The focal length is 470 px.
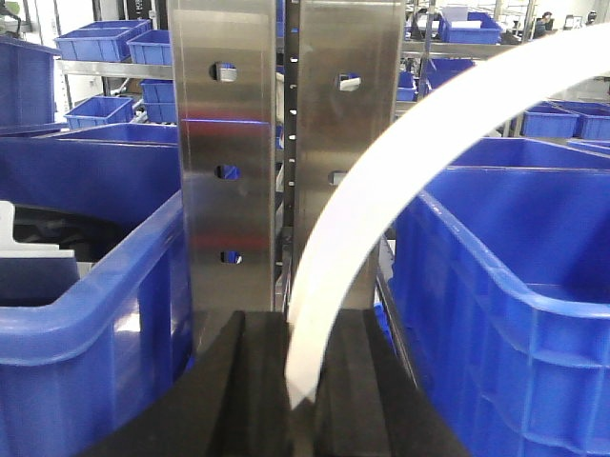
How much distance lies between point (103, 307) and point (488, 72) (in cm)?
17.9

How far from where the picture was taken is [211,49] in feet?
0.699

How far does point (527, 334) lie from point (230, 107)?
0.188 metres

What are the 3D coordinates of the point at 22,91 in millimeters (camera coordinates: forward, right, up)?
(852, -489, 210)

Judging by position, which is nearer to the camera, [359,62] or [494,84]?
[494,84]

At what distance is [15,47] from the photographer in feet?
2.860

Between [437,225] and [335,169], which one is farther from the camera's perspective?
[437,225]

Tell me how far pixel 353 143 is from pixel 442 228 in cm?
17.1

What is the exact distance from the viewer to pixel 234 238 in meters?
0.253

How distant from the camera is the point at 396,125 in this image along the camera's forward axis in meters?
0.089

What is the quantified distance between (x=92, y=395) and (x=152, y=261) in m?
0.072

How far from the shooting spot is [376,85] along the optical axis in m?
0.221

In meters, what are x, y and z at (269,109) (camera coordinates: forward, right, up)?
(0.223, -0.012, 0.047)

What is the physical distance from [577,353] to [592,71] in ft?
0.632

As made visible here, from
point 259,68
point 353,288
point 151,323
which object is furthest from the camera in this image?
point 353,288

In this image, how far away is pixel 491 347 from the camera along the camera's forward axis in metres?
0.282

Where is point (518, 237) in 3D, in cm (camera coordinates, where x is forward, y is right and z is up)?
(63.2, 30.0, -3.9)

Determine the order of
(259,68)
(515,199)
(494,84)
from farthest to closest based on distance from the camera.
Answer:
(515,199) > (259,68) > (494,84)

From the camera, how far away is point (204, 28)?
0.210m

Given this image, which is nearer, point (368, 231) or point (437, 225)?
point (368, 231)

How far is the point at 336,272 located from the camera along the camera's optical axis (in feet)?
0.298

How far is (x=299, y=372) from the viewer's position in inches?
3.61

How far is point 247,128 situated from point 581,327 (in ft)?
0.610
